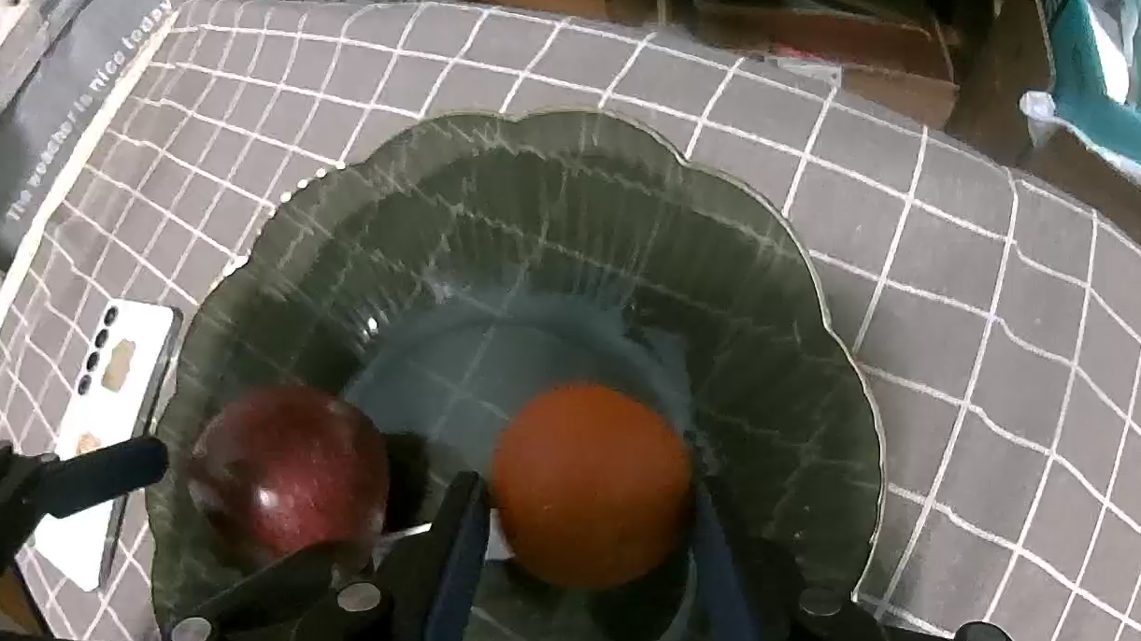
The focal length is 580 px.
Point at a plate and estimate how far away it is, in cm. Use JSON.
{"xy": [474, 267], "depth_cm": 20.6}
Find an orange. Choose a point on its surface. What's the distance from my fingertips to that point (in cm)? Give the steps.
Where the fingertips would meet: at (592, 506), depth ≈ 12.9 cm
Orange: at (589, 470), depth ≈ 10.6 cm
Forward = object depth - fingertip depth = 10.6 - 12.9 = -2.3 cm
Right of the fingertips ≈ -0.1 cm
Down from the fingertips ≈ -1.4 cm
Total distance = √(forward² + right² + down²) = √((-2.3)² + (-0.1)² + (-1.4)²) = 2.7 cm
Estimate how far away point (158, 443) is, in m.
0.164
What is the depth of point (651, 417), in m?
0.117
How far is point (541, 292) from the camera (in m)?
0.203
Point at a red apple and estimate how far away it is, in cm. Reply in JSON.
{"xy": [287, 470], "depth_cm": 14.8}
